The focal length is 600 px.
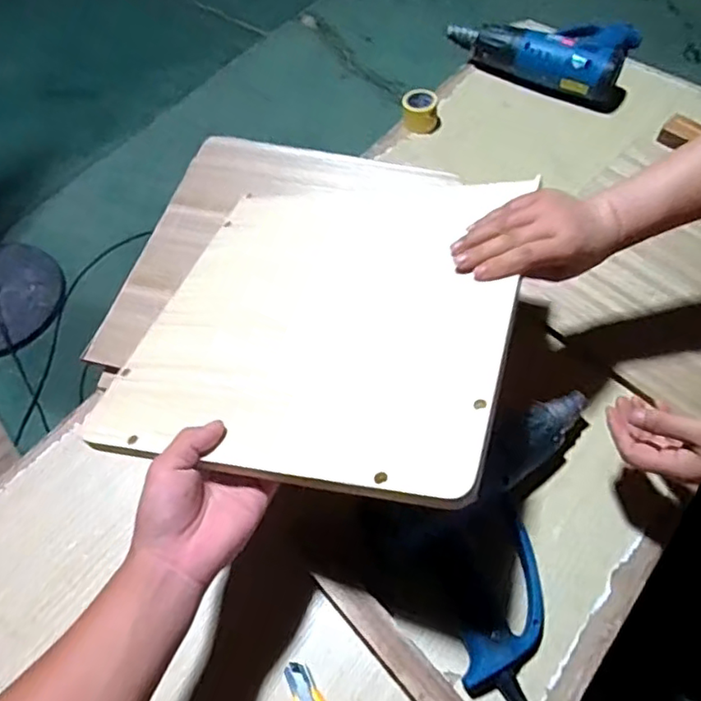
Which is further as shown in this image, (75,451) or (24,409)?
(24,409)

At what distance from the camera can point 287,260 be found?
666 millimetres

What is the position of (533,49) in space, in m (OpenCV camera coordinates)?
(0.277, -0.455, 0.908)

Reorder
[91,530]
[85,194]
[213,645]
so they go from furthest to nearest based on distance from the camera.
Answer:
[85,194] > [91,530] > [213,645]

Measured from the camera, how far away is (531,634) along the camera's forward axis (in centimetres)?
54.3

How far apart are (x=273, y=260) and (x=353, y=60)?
7.218ft

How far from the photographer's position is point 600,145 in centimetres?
87.5

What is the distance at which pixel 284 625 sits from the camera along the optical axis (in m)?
0.57

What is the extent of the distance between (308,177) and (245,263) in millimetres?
159

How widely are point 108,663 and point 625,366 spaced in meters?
0.59

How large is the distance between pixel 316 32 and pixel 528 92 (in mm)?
1997

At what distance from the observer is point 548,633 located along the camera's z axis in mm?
563

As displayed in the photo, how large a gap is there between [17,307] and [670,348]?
1.84 meters

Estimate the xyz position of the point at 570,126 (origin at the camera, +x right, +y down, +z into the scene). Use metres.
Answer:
(0.331, -0.337, 0.901)

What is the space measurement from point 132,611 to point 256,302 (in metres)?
0.33

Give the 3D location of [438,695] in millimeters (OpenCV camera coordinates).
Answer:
(75, 293, 510)

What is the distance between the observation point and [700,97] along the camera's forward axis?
0.92 m

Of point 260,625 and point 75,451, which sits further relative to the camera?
point 75,451

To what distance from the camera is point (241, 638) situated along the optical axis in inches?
22.45

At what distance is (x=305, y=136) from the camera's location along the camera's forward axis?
2.55 m

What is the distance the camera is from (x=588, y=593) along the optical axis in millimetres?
576

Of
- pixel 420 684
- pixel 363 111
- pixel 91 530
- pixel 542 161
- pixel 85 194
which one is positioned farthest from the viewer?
pixel 363 111

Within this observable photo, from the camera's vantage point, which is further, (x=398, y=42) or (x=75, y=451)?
(x=398, y=42)
